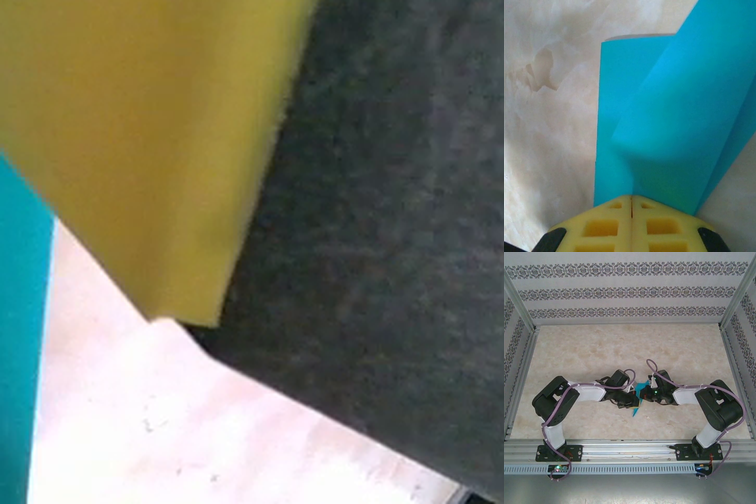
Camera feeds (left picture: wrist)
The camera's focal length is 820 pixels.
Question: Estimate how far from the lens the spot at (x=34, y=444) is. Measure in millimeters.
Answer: Approximately 103 mm.

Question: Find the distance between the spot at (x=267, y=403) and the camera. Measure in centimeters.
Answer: About 15.6 cm from the camera.

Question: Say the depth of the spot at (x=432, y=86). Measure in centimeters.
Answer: Around 5.1 cm.

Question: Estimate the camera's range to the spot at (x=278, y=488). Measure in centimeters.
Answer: Looks like 17.3 cm.

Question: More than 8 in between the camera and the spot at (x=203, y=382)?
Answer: no

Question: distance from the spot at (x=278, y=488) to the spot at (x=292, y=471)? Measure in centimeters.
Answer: Straight line: 0.5 cm.

